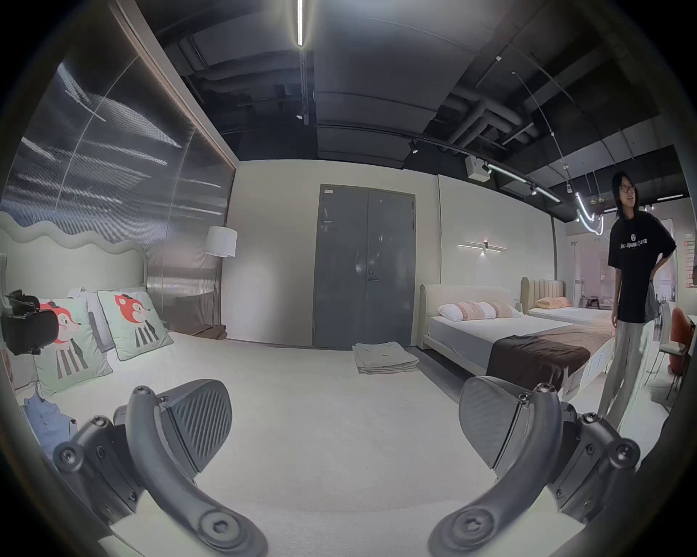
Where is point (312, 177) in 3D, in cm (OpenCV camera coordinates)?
(-53.6, -151.3, 277.4)

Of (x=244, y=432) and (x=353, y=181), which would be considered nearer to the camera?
(x=244, y=432)

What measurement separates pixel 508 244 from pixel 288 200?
391.7 centimetres

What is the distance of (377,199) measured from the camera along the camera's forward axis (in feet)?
9.441

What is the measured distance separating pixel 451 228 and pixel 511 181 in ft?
5.889

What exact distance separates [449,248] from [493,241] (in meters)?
1.011

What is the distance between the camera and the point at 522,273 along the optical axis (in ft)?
10.276

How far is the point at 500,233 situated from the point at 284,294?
12.672 feet

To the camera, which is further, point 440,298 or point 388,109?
point 440,298

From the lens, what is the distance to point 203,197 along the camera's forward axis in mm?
1960

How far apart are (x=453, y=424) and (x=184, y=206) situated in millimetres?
2659

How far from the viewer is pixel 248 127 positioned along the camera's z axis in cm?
265.2

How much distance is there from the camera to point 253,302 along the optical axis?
265.7cm

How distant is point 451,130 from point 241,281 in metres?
4.127

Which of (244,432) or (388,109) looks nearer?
(244,432)

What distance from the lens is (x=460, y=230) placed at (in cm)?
299.0

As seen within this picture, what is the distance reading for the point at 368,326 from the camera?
2851 millimetres

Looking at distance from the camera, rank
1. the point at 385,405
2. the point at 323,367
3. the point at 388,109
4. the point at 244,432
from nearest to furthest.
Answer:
1. the point at 244,432
2. the point at 385,405
3. the point at 323,367
4. the point at 388,109

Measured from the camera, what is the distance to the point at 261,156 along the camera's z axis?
269.0cm

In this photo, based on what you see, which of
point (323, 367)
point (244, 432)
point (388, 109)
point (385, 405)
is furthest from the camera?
point (388, 109)

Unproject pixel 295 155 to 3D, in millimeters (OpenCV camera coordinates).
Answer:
(-823, -1911, 2745)

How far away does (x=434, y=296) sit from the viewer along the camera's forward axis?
271.5cm

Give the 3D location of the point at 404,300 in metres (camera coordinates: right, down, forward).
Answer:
(0.816, 0.298, 2.909)
